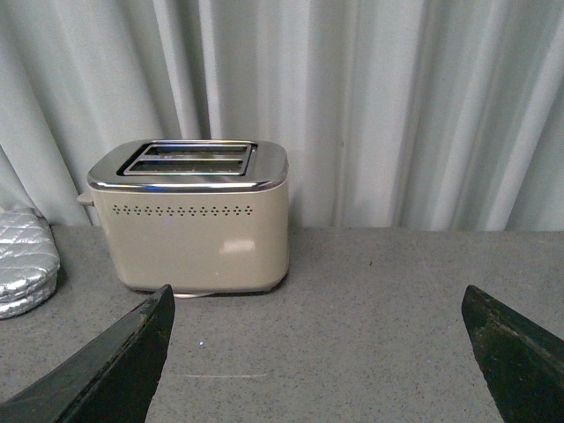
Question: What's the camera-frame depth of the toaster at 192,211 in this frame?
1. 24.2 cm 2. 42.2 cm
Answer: 2

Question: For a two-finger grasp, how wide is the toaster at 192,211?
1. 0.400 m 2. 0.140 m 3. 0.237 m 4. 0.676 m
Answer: 3

